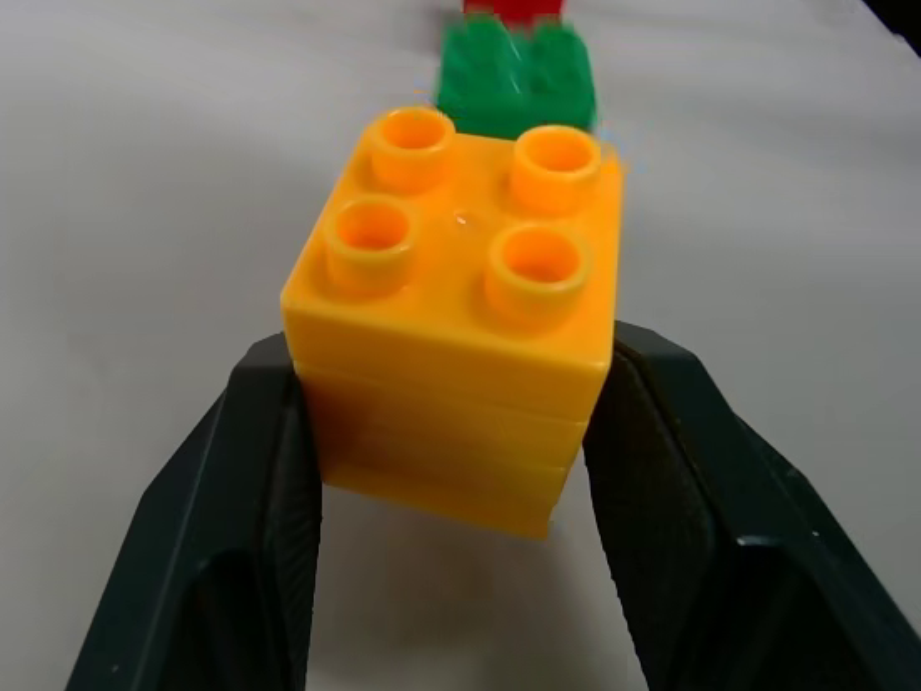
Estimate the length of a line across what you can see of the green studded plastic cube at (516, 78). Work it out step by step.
Real size ≈ 3.3 cm
Opposite edges: (441, 71), (593, 87)
Size in pixels = √((593 - 441)² + (87 - 71)²) = 153 px
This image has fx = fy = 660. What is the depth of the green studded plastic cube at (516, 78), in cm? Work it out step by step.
Depth = focal length · real size / size in pixels = 660 · 3.3 / 153 = 14.2 cm
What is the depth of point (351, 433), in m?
0.081
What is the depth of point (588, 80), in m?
0.143
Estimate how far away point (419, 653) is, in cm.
8.4
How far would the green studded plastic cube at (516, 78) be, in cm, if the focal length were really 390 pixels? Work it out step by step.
Depth = focal length · real size / size in pixels = 390 · 3.3 / 153 = 8.4 cm
